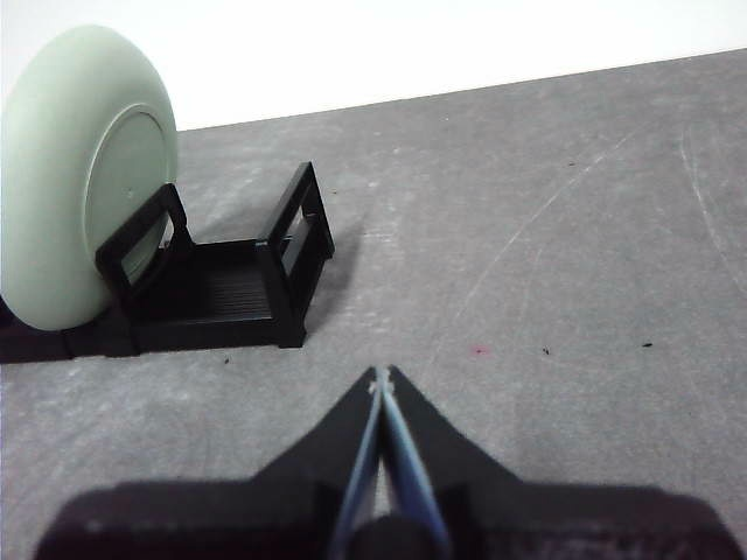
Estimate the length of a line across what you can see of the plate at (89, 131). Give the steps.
Real size ≈ 17.7 cm
Edges: (87, 320), (90, 26)
Apparent size = √((90 - 87)² + (320 - 26)²) = 294 px
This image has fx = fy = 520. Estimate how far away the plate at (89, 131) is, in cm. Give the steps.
Depth = focal length · real size / apparent size = 520 · 17.7 / 294 = 31.3 cm
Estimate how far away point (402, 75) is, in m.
0.736
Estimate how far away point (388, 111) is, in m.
0.710
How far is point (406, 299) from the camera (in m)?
0.358
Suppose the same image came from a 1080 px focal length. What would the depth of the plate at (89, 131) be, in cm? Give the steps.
Depth = focal length · real size / apparent size = 1080 · 17.7 / 294 = 65.0 cm
